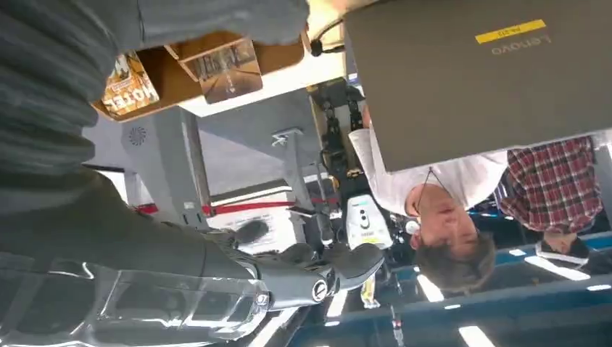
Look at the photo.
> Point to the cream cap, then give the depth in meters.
cream cap not found
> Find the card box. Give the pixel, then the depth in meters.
(208,60), 0.26 metres
